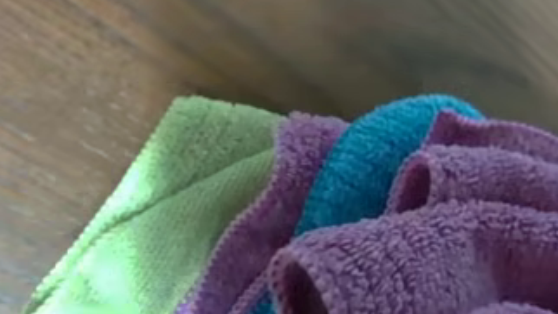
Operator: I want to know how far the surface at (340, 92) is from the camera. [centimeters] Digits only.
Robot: 25.2
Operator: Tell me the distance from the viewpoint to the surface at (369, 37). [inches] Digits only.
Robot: 10.2
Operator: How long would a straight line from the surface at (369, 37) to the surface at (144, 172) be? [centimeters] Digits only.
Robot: 12.2
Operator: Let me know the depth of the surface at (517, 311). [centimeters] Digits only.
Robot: 11.1
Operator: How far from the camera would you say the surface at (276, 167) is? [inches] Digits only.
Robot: 6.3
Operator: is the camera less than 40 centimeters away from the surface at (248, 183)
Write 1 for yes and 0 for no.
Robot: 1
